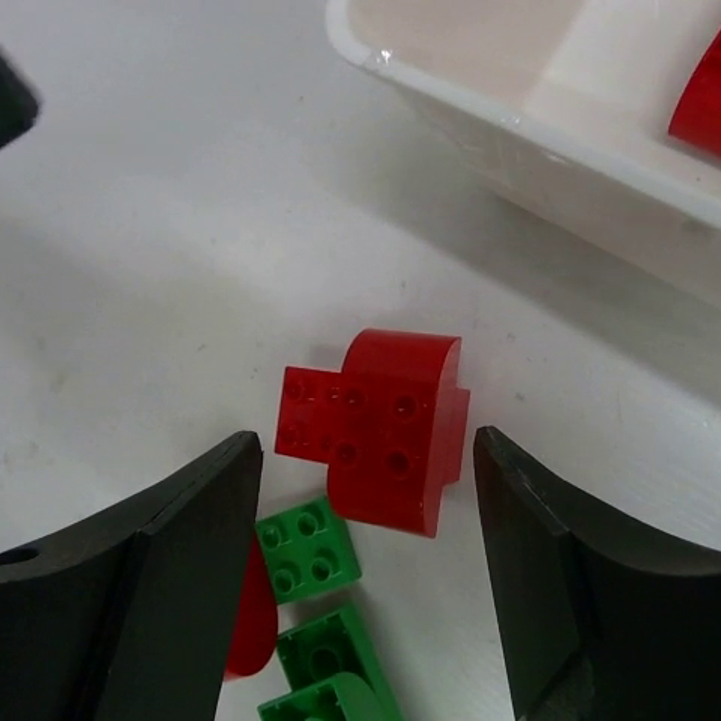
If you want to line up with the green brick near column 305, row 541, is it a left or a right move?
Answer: Left
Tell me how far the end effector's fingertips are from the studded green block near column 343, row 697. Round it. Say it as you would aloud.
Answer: Nine centimetres
